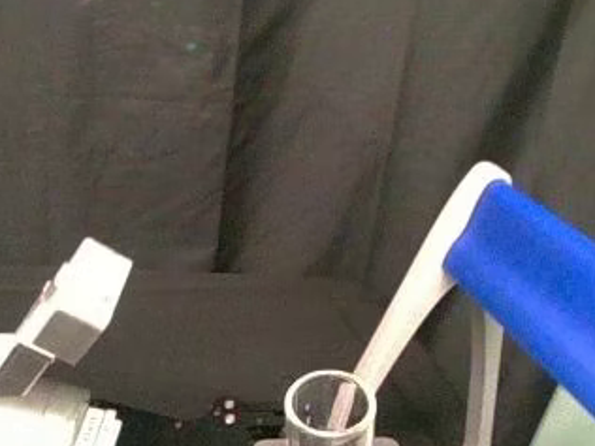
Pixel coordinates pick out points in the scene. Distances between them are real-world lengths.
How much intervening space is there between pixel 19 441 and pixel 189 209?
1.534ft

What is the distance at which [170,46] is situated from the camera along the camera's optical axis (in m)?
0.74

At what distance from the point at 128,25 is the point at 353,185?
311mm

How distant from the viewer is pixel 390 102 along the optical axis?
83.0cm

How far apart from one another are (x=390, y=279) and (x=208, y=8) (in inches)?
15.59

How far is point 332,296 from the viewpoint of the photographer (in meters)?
0.87

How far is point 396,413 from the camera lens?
695 millimetres

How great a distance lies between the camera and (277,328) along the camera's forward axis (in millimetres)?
793

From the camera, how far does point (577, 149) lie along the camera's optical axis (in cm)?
88.2

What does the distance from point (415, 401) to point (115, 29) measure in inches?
18.36

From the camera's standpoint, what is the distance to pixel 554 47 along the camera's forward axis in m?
0.84

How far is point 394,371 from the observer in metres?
0.76

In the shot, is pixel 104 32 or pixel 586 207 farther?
pixel 586 207

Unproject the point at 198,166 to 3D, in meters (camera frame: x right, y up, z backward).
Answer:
(-0.109, 0.062, -0.812)

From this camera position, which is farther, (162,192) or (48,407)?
(162,192)

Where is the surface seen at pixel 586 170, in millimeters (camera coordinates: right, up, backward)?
(342, 63, -890)

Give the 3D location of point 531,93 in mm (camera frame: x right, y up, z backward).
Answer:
(268, 149, -860)

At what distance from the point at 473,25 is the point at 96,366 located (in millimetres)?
525

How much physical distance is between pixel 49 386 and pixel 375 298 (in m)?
0.53

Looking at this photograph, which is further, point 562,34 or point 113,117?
point 562,34

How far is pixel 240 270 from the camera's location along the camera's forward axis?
2.936 ft

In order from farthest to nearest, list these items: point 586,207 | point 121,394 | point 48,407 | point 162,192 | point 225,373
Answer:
point 586,207
point 162,192
point 225,373
point 121,394
point 48,407

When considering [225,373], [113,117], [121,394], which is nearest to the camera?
[121,394]
